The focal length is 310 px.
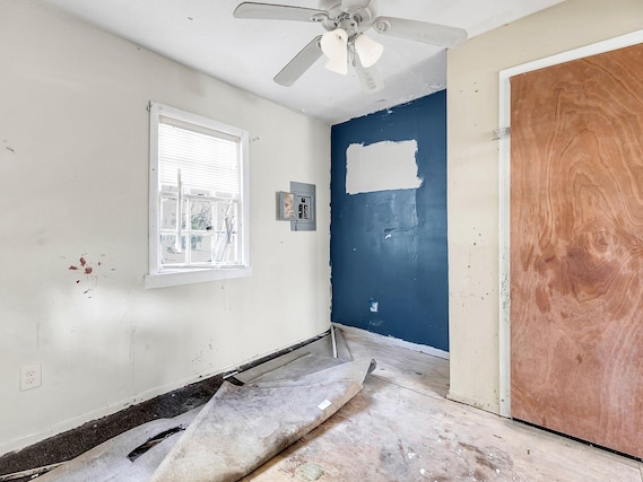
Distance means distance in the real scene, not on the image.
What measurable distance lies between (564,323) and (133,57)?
3.08m

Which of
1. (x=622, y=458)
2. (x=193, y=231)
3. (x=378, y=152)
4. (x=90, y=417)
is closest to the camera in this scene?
(x=622, y=458)

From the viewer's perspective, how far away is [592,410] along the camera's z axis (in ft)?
5.34

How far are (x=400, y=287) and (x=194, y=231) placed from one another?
1974 millimetres

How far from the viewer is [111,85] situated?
1987 millimetres

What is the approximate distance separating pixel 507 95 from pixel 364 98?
1353 mm

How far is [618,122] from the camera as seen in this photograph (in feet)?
5.08

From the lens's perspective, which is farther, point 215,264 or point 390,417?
point 215,264

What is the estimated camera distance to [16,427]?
1.66 m

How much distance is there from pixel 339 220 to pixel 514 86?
82.7 inches

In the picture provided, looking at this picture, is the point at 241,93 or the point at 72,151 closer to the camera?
the point at 72,151

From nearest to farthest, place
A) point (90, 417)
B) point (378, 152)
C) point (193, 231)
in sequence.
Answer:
point (90, 417)
point (193, 231)
point (378, 152)

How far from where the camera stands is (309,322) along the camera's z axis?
11.2ft

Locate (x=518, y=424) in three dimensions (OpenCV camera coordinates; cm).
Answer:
(115, 108, 183)

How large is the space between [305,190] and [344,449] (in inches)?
92.7

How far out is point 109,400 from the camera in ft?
6.49

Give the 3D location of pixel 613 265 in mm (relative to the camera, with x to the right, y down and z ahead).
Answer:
(1478, 125, 1577)

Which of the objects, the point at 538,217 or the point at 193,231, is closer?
the point at 538,217

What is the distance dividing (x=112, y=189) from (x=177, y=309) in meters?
0.93

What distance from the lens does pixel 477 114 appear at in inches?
78.7

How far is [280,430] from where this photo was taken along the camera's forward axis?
1.69 meters

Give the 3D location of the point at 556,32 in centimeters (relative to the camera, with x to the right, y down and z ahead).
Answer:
(130, -115, 172)

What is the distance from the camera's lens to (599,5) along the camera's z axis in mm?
1603
